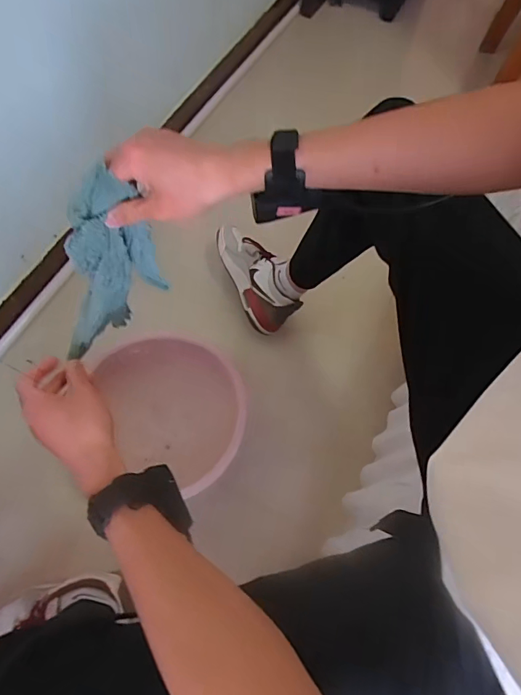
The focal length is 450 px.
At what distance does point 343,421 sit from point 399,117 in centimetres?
81.5

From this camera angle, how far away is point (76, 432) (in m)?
0.421

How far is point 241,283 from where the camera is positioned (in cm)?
110.2

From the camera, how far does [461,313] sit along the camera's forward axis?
0.681 meters

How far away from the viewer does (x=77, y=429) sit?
1.389 ft

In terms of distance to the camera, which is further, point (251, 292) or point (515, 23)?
point (515, 23)

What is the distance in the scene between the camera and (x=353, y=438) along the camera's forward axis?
1089 millimetres

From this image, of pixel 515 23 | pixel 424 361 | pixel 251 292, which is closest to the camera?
pixel 424 361

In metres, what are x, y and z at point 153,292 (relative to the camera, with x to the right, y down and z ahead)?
(-0.255, -0.131, 1.060)

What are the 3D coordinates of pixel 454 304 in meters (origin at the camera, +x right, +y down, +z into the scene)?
(0.294, -0.065, 0.680)

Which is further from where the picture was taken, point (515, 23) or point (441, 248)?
point (515, 23)

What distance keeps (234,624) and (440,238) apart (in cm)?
53.9

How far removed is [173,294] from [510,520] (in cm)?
91.3

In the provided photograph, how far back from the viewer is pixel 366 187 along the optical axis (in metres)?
0.404

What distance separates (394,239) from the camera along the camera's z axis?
65.2cm

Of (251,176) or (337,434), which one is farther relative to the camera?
(337,434)

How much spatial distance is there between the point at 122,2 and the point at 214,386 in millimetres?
1502

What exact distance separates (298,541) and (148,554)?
76.1 cm

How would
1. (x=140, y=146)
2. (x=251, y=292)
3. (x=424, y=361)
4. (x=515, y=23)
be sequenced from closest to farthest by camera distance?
(x=140, y=146), (x=424, y=361), (x=251, y=292), (x=515, y=23)

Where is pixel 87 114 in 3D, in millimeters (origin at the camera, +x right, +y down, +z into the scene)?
(-778, -1046, 2008)

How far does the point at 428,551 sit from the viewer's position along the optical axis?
0.452m

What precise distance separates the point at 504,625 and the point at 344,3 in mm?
2245

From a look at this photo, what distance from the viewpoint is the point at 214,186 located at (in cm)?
40.1
